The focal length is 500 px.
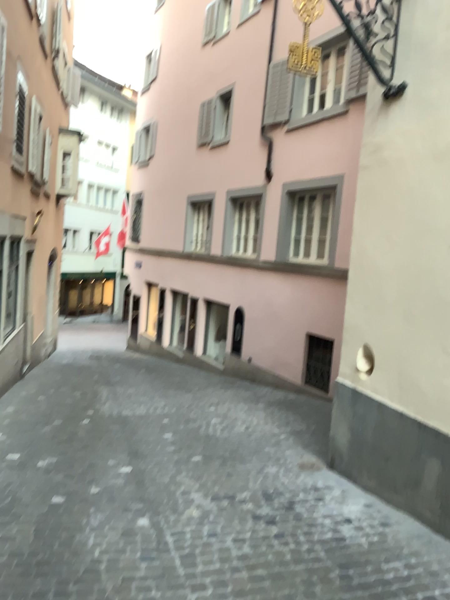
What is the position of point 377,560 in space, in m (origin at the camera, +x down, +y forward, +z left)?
(1.65, 3.15, -0.95)

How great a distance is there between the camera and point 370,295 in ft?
14.7

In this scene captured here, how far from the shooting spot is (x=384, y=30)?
4234 mm

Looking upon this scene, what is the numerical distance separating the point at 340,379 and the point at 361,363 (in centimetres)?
40

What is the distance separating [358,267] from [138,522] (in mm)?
2869

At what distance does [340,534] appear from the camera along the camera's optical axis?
3.51m

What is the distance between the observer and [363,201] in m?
4.57

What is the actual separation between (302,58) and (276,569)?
3.80 m

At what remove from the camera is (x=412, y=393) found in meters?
3.89

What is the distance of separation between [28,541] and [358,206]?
3.74m

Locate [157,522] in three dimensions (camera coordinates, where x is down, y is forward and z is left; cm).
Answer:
(162, 361, 50)

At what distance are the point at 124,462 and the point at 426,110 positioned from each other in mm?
4036

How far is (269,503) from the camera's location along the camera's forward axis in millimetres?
3973

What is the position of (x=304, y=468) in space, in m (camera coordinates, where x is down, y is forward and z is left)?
(1.62, 4.75, -0.75)

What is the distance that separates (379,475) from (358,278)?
1732 millimetres

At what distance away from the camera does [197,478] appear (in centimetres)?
445

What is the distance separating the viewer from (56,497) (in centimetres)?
395

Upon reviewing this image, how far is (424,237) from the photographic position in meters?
3.81
